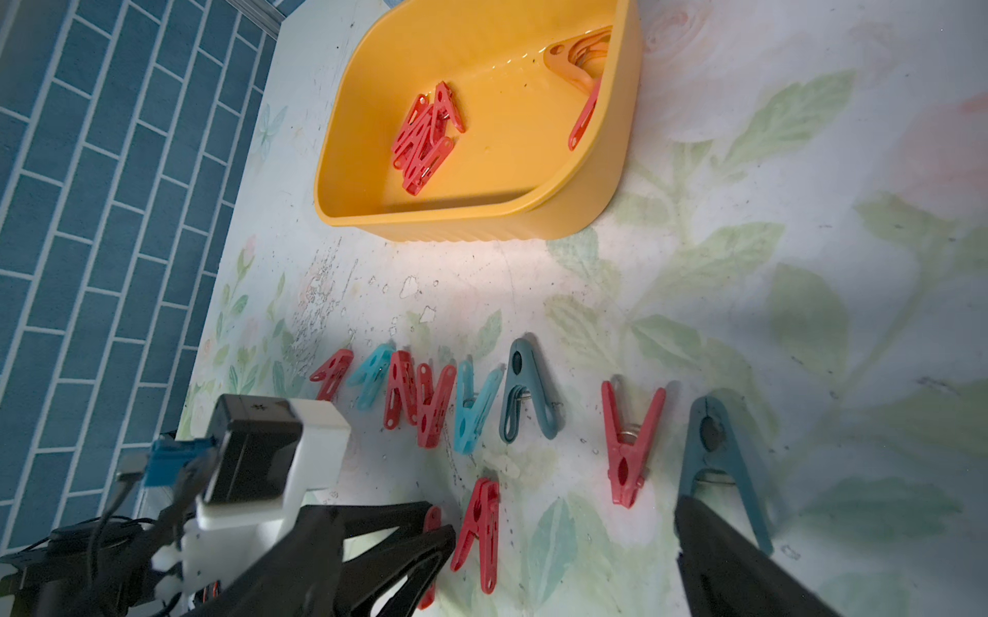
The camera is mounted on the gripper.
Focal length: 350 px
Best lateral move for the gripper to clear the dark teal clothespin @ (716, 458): left.
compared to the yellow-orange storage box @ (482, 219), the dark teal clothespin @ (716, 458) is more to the right in this shot.
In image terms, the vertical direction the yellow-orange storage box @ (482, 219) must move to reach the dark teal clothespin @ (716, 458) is down.
